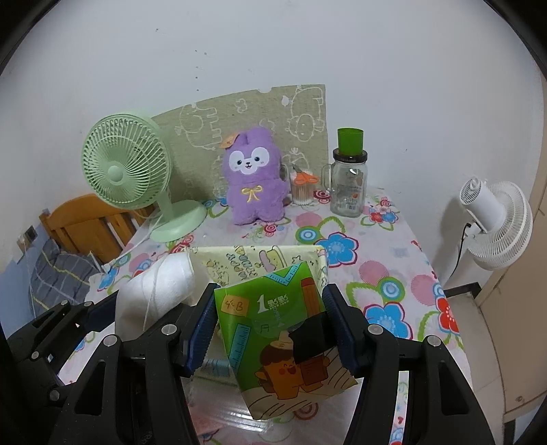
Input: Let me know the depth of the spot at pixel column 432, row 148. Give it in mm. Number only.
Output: 436
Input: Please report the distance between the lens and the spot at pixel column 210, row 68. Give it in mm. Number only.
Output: 373
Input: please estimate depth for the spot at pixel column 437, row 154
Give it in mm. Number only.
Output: 442
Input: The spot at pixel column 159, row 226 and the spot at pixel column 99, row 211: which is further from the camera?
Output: spot at pixel column 99, row 211
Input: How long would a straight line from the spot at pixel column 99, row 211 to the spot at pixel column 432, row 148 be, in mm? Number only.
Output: 1153
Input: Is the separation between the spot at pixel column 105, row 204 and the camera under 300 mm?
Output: no
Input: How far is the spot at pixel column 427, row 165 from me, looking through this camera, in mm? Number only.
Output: 470
